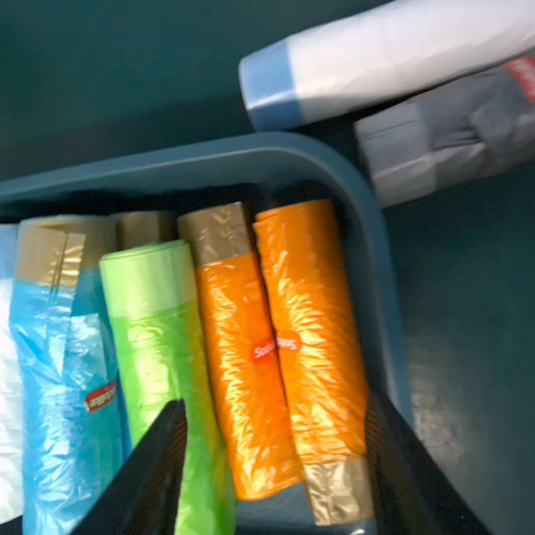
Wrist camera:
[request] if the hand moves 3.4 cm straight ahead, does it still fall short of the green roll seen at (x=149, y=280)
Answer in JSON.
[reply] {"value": true}
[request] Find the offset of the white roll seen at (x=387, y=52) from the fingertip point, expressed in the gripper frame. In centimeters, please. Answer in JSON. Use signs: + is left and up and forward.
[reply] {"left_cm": -6.0, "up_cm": 8.4, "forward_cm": 13.9}
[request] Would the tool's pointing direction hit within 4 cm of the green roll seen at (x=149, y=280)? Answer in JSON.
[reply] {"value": false}
